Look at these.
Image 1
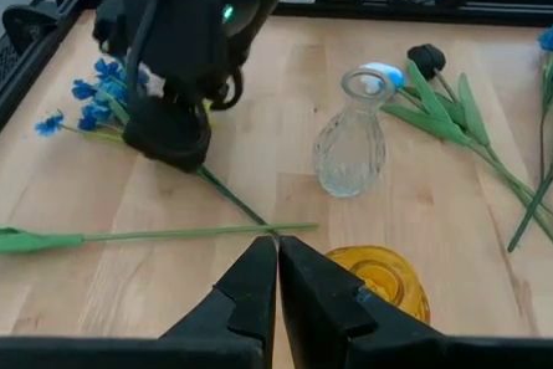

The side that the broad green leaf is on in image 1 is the right.
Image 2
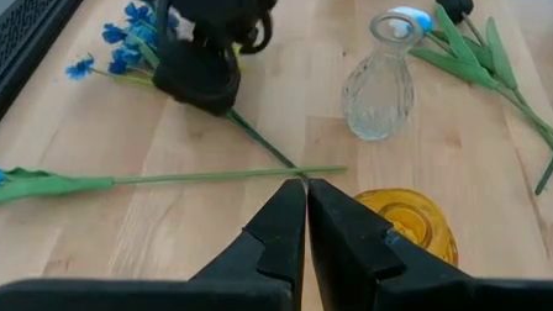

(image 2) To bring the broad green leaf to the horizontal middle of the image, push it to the left.
